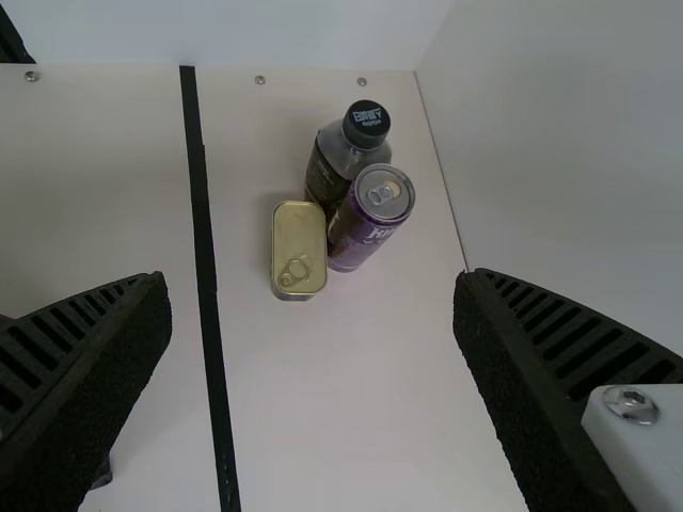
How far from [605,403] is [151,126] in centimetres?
52.8

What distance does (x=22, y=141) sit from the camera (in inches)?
17.59

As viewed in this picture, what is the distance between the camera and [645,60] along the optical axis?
0.981 ft

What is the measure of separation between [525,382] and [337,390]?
15.36 inches

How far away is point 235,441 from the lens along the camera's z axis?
404mm

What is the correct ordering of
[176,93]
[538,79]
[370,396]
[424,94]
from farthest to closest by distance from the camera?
1. [424,94]
2. [176,93]
3. [370,396]
4. [538,79]

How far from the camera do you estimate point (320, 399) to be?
43.6 centimetres

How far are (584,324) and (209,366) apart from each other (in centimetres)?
39.6

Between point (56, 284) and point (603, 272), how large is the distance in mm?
507

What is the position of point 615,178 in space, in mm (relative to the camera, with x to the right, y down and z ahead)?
(217, -61, 331)

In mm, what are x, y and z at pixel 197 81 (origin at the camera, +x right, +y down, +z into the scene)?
(-180, -216, 519)

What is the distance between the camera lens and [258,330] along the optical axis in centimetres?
44.3

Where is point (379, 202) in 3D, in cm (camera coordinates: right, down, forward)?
(3.1, -4.5, 35.2)

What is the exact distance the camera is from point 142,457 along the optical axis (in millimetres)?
382

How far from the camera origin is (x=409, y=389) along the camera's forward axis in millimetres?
461

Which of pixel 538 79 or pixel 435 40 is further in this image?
pixel 435 40

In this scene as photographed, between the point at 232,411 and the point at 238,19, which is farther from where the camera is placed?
the point at 238,19

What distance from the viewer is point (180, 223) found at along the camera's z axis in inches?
18.06

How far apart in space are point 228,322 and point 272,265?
80mm

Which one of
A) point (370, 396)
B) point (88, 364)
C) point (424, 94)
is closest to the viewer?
point (88, 364)

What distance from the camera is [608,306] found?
13.74 inches
